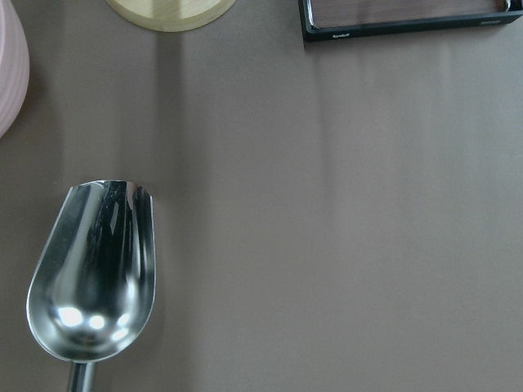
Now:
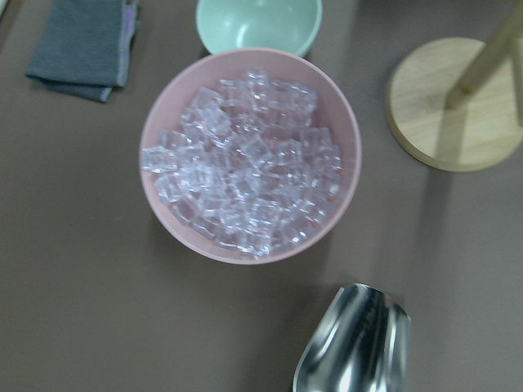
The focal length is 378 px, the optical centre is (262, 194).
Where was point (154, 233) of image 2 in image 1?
out of view
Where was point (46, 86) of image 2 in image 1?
out of view
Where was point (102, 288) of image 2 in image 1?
out of view
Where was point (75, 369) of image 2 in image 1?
out of view
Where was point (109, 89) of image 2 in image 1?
out of view
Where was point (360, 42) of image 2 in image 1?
out of view
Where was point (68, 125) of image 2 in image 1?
out of view
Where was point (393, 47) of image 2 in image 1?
out of view
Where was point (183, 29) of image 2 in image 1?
out of view
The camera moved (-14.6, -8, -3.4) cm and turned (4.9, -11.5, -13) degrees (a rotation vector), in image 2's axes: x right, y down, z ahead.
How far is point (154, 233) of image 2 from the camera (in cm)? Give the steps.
In image 1: out of view, so can't triangulate
Depth by eye ≈ 43.2 cm
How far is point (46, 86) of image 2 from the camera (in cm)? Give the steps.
In image 1: out of view, so can't triangulate
Depth by eye ≈ 47.9 cm
